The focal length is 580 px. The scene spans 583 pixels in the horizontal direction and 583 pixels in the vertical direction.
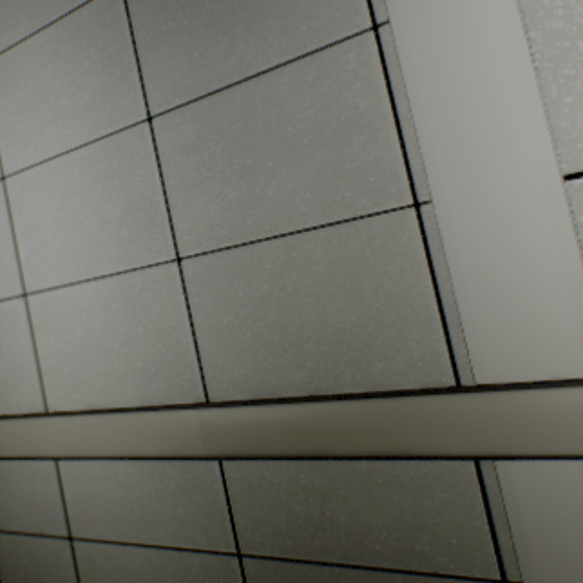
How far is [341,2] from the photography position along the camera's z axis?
4.98 feet

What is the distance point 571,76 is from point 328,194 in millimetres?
658

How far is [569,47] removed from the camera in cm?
131

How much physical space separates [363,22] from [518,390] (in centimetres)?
101

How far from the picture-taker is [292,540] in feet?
6.20

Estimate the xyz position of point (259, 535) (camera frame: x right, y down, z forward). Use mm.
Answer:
(-109, 754, 1944)

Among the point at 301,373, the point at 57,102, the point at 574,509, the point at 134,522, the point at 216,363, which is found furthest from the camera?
the point at 134,522

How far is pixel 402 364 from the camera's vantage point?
5.33 ft

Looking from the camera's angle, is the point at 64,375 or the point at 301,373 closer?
the point at 301,373

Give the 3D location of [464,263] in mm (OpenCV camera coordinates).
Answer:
(426, -78, 1478)

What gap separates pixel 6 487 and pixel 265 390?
4.73 feet

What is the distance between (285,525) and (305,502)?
116 millimetres

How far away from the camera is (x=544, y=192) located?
1.37 metres

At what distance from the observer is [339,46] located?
1.54m

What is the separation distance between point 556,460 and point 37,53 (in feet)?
7.05

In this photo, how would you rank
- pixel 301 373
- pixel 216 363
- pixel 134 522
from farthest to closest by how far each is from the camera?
pixel 134 522 → pixel 216 363 → pixel 301 373

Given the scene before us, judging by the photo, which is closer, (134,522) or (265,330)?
(265,330)

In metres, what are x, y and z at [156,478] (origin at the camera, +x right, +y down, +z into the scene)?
(-0.48, 0.65, 2.12)

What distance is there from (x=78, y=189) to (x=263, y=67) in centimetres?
87

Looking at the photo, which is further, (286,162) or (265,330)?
(265,330)

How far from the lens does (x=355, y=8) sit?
1502mm

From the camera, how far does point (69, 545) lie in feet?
7.85

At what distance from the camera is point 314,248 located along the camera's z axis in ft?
5.53
